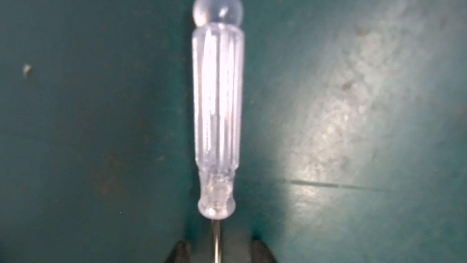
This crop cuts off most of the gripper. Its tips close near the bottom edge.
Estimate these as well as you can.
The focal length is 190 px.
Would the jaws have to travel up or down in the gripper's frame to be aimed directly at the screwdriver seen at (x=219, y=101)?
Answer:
Up
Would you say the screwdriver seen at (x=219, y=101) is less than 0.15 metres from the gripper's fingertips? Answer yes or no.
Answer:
Yes
